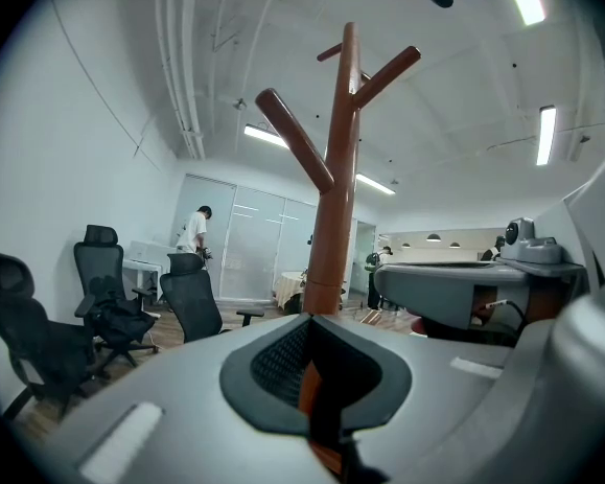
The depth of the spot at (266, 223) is 3.29 meters.
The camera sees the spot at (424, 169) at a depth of 3.07 meters.
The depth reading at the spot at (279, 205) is 3.38 meters.
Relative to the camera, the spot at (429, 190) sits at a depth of 3.43 meters.
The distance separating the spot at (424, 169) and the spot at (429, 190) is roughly 0.69 meters.
